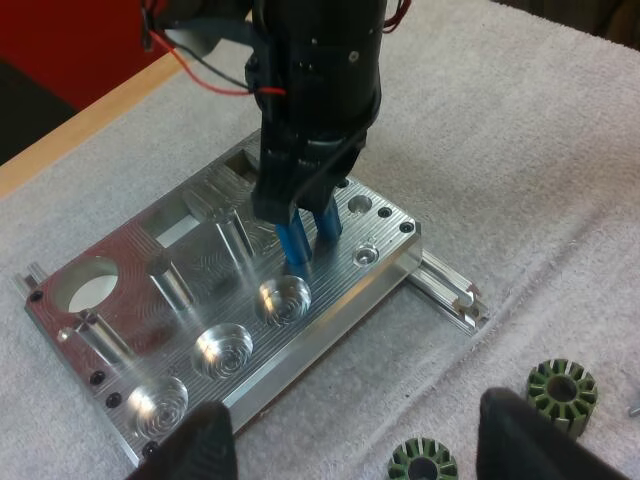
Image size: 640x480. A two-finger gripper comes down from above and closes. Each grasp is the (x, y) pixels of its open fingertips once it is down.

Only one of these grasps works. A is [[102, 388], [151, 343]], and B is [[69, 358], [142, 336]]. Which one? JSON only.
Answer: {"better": "B", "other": "misses"}

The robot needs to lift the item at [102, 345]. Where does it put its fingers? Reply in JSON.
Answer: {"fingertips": [[81, 363], [130, 322]]}

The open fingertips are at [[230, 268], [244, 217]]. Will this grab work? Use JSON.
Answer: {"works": true}

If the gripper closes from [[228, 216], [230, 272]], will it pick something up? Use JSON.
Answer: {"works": true}

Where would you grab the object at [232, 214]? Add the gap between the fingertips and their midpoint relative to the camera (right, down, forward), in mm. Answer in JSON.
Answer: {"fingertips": [[210, 254], [261, 232]], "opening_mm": 39, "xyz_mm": [-67, -6, 429]}

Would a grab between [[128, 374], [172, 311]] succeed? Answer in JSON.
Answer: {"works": false, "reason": "finger_hits_object"}

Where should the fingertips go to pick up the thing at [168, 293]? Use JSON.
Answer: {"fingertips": [[149, 307], [200, 275]]}

